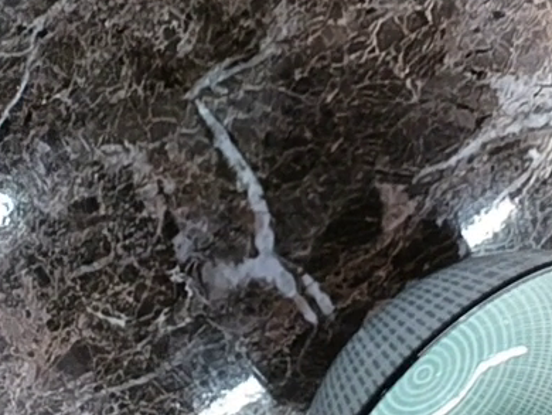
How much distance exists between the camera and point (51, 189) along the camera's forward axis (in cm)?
11.3

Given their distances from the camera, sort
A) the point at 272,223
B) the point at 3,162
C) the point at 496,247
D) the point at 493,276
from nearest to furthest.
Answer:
the point at 493,276 → the point at 3,162 → the point at 272,223 → the point at 496,247

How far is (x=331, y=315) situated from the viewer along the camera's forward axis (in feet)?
0.458

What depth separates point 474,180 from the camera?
14.1 cm

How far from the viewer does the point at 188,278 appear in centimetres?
12.7

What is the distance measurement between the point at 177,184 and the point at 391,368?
0.069 metres

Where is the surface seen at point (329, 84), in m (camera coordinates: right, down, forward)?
(0.014, -0.032, 0.123)

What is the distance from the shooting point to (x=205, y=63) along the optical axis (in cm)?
11.5

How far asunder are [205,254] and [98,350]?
0.136ft

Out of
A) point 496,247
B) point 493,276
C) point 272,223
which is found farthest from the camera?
point 496,247

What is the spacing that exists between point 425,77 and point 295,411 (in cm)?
10.9

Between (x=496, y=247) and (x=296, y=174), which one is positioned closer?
(x=296, y=174)

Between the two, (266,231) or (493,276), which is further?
(266,231)

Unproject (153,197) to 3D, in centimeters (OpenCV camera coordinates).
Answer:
(-3.1, -0.2, 12.0)

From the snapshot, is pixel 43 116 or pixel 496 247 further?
pixel 496 247

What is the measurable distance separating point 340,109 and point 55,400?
0.116 meters

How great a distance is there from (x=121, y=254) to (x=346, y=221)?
0.201 ft

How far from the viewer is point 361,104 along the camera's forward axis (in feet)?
0.416

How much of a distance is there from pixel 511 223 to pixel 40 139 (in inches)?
5.63

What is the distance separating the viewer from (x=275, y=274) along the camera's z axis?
0.434 feet

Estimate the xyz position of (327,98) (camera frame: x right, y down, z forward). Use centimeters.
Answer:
(1.3, -2.8, 12.4)

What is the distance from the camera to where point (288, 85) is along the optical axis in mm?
121

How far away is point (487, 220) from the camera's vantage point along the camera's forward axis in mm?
145
